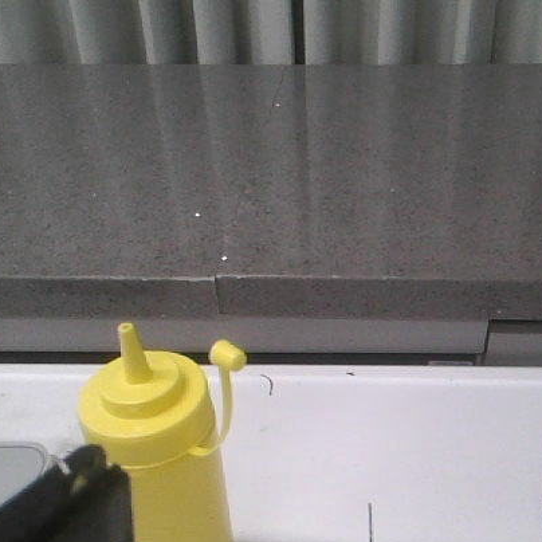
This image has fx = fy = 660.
1. Does the TCP fall short of the yellow bottle @ (146, 409) after 110 mm along its heading?
Yep
2. Sideways move to line up with the yellow bottle @ (146, 409), please. Tell me briefly.
Just about 81 mm to the left.
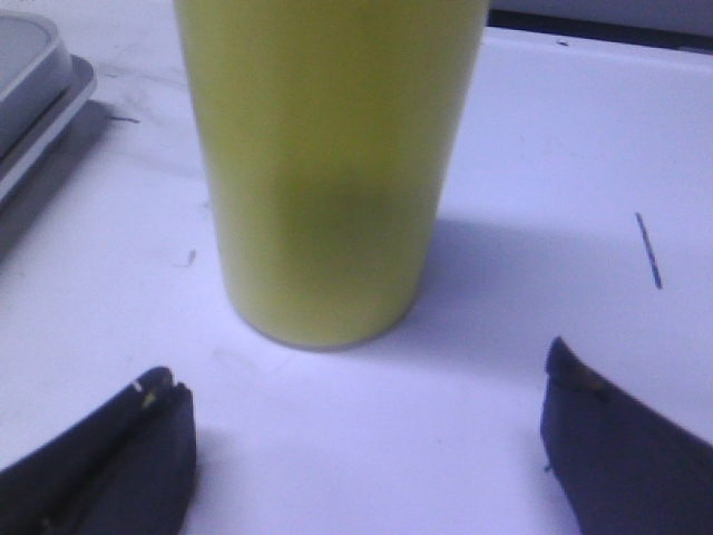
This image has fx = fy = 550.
3. Sideways move to line up with the cup @ (328, 100), please. Tell me briefly.
Just about 7 mm to the left.
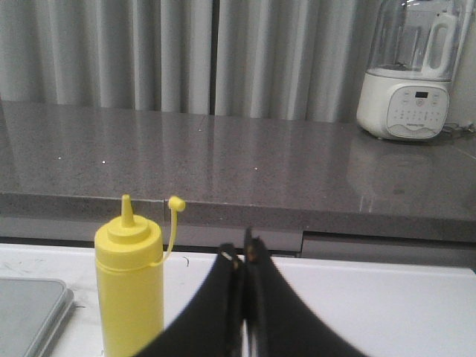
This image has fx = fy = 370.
4. Sideways move to line up with the yellow bottle @ (128, 243), please. Tell me briefly.
Just about 102 mm to the left.
